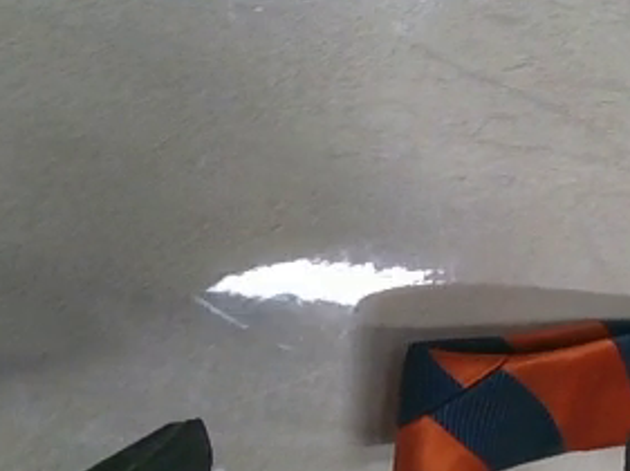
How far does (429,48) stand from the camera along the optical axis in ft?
0.58

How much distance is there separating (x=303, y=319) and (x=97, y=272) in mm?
42

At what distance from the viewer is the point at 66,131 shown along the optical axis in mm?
159

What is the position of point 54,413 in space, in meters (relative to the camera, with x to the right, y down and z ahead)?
(-0.049, 0.034, 0.173)

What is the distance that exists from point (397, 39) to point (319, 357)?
6.9 cm

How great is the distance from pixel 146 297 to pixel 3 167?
3.4cm

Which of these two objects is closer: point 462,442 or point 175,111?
point 175,111

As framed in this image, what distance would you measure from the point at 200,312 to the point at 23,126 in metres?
0.05

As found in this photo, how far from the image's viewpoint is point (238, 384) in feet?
0.61

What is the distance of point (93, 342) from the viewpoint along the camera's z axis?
0.17 meters

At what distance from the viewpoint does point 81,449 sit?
0.18 metres

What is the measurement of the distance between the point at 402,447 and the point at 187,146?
7.7cm

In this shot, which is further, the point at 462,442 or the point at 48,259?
the point at 462,442

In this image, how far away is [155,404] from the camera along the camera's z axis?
0.18 meters

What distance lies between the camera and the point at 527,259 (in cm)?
20.2

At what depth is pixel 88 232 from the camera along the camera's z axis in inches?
6.51

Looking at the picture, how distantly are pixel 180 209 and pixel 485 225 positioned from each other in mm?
68

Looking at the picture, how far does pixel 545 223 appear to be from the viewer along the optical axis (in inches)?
7.92

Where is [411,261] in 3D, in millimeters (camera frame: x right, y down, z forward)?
(21, 6, 191)

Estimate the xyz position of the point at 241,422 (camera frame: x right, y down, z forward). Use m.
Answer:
(-0.015, 0.040, 0.188)

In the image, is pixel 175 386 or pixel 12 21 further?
pixel 175 386
